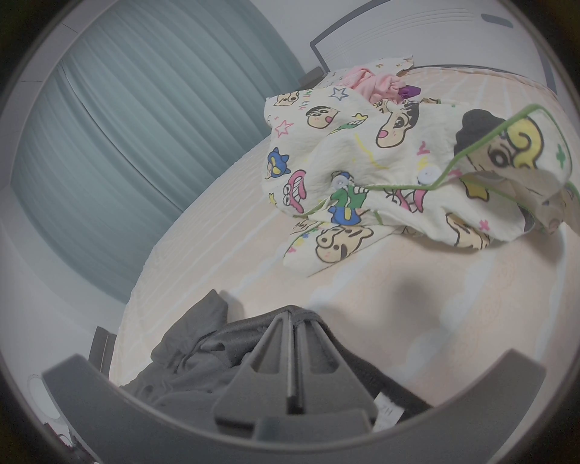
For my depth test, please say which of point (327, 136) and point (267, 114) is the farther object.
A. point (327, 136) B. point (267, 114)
B
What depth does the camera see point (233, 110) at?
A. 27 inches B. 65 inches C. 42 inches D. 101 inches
C
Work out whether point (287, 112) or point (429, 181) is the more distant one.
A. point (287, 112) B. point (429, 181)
A
